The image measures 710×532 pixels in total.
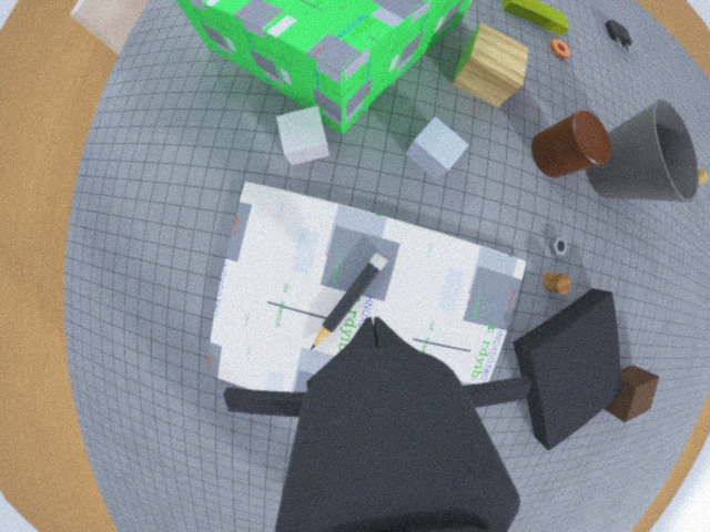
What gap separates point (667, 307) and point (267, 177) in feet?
1.69

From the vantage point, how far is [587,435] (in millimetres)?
251

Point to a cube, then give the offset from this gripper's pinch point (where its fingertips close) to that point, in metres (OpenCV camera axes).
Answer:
(303, 135), offset (-0.046, -0.128, 0.012)

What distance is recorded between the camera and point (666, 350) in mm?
252

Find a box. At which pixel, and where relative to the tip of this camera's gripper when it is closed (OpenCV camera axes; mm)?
[571, 366], offset (185, 52, 31)

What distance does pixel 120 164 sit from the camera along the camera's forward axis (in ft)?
0.70

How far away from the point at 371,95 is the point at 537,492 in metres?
0.48

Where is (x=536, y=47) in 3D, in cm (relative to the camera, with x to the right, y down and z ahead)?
(19.7, -23.8, 22.1)

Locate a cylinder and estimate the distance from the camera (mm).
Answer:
[557, 283], 213 mm

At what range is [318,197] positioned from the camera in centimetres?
22.4

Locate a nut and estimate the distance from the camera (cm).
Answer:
[561,246], 23.0 cm

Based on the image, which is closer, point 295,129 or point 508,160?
point 295,129

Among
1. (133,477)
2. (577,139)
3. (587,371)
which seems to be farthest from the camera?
(133,477)

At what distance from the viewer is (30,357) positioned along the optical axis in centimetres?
95.9

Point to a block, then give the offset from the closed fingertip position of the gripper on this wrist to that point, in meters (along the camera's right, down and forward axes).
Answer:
[436,149], offset (0.046, -0.120, 0.014)

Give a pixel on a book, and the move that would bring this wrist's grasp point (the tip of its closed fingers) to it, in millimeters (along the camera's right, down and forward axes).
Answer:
[316,268], offset (-39, -36, 38)

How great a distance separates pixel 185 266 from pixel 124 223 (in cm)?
8.2

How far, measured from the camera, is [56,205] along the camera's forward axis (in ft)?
3.03

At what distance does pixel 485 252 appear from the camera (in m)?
0.22

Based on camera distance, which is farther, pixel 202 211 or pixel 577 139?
pixel 202 211

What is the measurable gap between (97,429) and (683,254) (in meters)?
0.82

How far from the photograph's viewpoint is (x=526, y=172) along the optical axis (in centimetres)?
22.9

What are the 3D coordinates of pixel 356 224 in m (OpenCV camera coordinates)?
(0.001, -0.030, 0.215)
